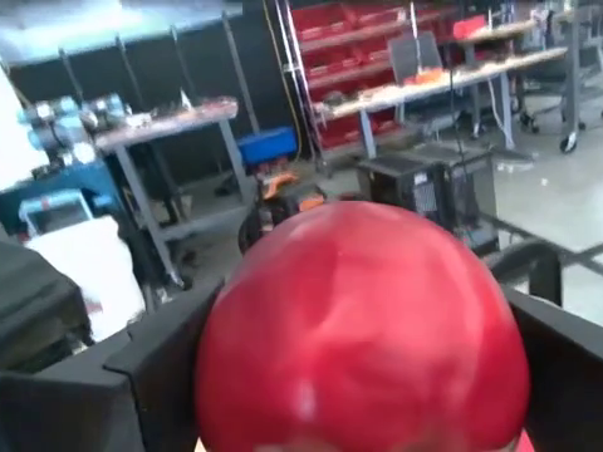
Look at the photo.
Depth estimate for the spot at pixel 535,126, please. Approximately 3683 millimeters.
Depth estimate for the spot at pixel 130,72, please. Approximately 3958 millimeters.
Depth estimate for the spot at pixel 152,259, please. Approximately 2471 millimeters.
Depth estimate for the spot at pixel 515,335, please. Approximately 75 millimeters.
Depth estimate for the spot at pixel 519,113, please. Approximately 3759 millimeters.
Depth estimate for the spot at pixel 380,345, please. Approximately 66 millimeters.
